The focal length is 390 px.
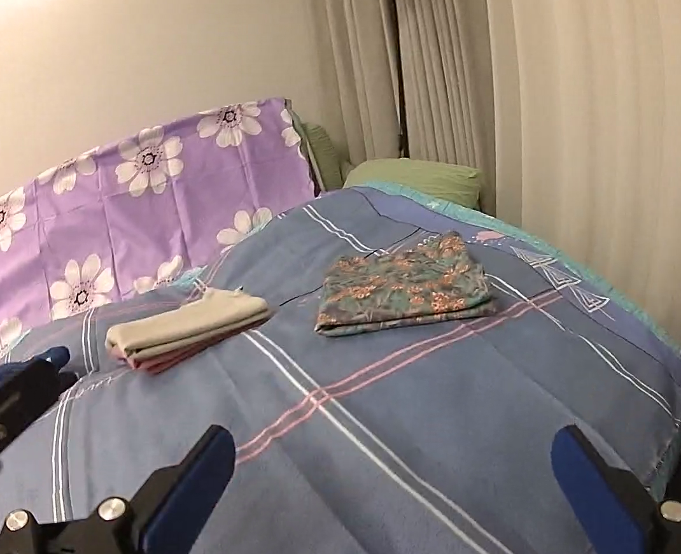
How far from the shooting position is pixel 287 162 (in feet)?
4.406

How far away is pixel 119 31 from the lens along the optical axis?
1076 millimetres

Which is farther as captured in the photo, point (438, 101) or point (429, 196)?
point (438, 101)

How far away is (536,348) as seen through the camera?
41.0 cm

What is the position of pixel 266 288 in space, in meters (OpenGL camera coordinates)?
(-0.148, -0.022, -0.772)

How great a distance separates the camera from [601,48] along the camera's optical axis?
58.9cm

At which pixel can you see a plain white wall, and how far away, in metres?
(104, 71), 1.092 metres

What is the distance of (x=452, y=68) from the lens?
38.99 inches

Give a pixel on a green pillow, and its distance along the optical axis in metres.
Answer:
(423, 175), 1.045 metres

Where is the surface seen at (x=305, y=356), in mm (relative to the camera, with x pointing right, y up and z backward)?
(-41, -91, -446)

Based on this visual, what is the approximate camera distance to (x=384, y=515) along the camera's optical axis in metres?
0.251

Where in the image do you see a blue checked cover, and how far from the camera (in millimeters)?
(423,421), 329 millimeters

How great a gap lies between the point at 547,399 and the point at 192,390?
0.397 metres

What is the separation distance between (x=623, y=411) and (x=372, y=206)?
717 mm

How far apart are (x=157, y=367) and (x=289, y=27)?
155.2cm

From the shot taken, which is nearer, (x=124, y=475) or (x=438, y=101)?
(x=124, y=475)

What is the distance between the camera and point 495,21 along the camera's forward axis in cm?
79.8

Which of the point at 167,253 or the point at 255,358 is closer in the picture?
the point at 255,358

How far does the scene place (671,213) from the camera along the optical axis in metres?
0.582

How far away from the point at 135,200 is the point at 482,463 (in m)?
1.222
